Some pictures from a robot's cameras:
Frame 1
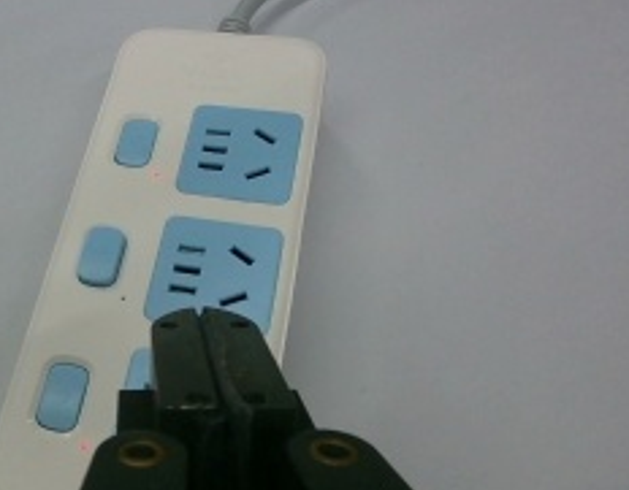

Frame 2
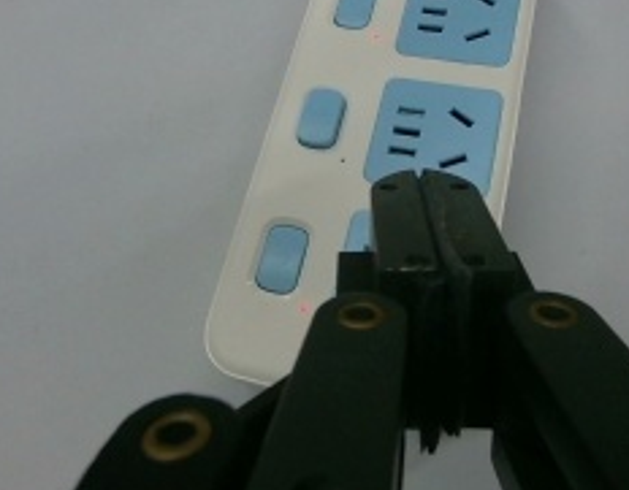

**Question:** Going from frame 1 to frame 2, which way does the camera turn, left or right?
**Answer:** left

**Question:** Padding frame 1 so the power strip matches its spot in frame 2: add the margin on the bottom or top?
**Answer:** bottom

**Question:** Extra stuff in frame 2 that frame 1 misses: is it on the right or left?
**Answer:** left

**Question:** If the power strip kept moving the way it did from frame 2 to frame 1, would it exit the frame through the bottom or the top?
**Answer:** the bottom

